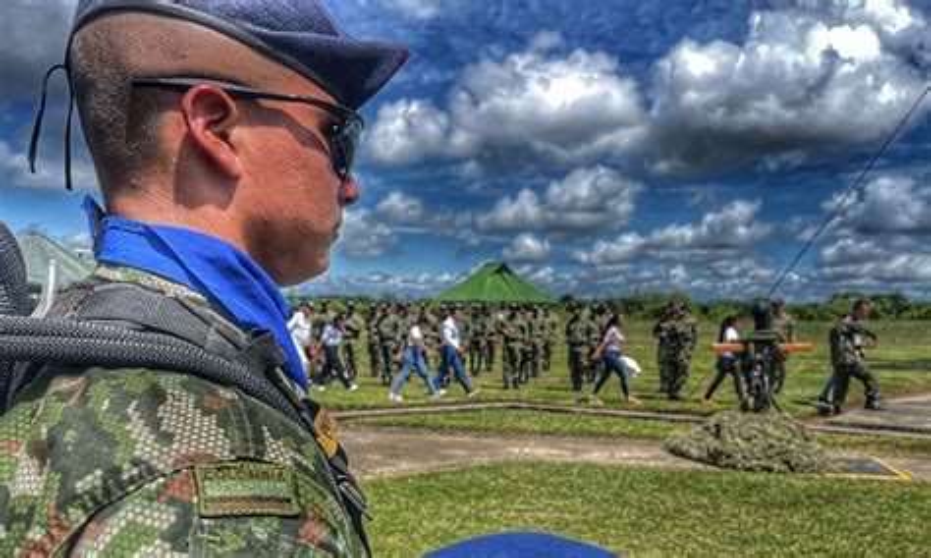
The camera sees the shoulder patch at column 246, row 490 at a depth of 0.910 m.
Seen from the camera, the blue neck scarf lies at a depth of 0.963 m.
The z-distance from the camera to the black sunglasses is 0.999 m.
Looking through the camera, point column 220, row 405 is about 0.927 m away.
The straight-line distance between the shoulder patch at column 246, row 490 and the blue neck scarf at column 199, row 272 is 0.164 m.
From where the picture was taken, point column 107, row 81 is about 0.978 m away.
The distance separating the black sunglasses at column 334, row 134 and point column 95, row 89 is roughly 0.178 m.
